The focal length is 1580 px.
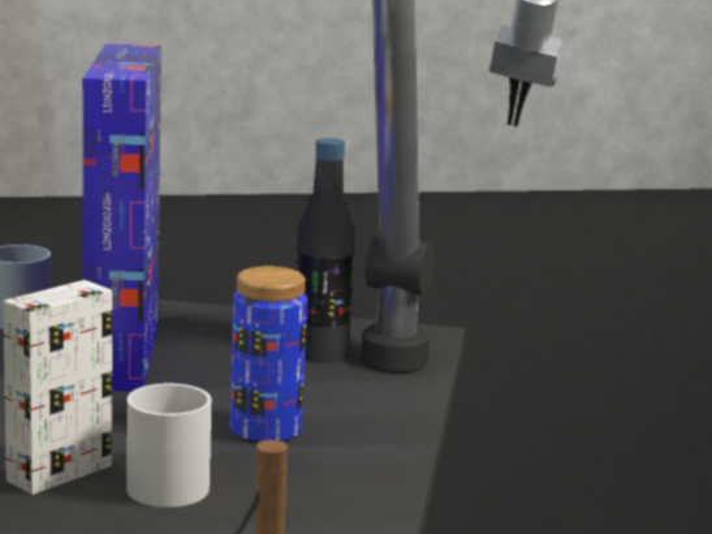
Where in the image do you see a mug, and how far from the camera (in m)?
(168, 444), 1.295 m

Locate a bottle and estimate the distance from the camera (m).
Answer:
[327, 258], 1.615 m

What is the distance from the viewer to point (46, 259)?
66.92 inches

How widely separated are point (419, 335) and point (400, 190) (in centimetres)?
17.0

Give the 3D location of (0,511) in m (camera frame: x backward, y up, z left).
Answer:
(-1.289, -0.200, 0.291)

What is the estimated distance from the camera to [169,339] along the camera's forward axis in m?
1.696

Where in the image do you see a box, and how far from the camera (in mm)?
[124, 198], 1489 mm

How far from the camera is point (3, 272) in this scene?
1682 mm

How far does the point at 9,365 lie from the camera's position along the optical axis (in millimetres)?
1306

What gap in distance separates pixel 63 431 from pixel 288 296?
0.756 feet

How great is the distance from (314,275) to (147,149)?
0.230 m

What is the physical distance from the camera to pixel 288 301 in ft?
4.616

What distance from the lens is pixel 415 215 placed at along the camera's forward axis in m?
1.585

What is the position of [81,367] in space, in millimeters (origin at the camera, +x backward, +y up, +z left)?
(-1328, -85, 232)

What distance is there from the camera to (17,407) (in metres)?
1.310

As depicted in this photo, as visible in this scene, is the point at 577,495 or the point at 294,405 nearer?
the point at 294,405

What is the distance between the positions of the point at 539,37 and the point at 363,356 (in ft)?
1.693

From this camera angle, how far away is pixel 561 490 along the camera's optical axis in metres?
2.860

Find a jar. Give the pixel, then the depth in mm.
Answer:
(268,354), 1412 mm
